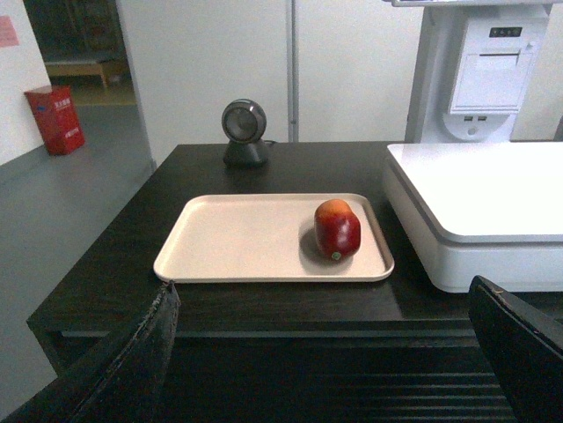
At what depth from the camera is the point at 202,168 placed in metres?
0.738

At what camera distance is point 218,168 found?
73.6 cm

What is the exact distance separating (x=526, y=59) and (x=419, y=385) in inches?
20.58

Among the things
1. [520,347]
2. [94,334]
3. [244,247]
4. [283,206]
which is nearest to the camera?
[520,347]

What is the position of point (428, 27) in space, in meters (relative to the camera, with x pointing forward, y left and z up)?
(0.602, -0.237, 0.327)

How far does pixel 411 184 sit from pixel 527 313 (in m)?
0.398

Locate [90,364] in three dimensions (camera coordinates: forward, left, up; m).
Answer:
(0.071, 0.040, -0.029)

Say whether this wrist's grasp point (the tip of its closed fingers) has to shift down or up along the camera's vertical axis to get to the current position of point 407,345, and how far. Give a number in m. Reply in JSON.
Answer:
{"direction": "down", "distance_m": 0.113}

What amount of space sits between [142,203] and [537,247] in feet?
1.876

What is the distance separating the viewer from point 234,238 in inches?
20.08

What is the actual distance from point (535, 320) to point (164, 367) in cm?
8.9

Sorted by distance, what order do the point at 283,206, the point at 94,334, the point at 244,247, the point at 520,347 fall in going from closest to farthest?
the point at 520,347, the point at 94,334, the point at 244,247, the point at 283,206

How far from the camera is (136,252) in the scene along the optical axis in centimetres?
48.8

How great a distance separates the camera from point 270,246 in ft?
1.605

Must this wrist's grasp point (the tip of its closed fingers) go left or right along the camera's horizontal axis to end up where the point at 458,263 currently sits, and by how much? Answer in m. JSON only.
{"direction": "right", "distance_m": 0.166}

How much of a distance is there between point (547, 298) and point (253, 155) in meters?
0.548

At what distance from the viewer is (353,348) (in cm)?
37.7

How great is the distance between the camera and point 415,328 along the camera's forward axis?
37.4cm

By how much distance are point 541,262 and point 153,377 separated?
0.401 metres

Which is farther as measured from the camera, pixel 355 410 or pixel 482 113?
pixel 482 113

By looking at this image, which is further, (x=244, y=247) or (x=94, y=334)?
(x=244, y=247)

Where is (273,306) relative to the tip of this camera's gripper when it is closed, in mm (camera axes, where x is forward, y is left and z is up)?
(296, 27, -75)

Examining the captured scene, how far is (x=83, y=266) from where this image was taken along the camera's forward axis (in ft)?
1.513

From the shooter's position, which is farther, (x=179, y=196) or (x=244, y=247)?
(x=179, y=196)

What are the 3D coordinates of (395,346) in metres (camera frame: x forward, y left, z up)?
(0.377, -0.113, -0.136)

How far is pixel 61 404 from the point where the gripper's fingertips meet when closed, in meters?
0.063

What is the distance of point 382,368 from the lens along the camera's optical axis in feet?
1.287
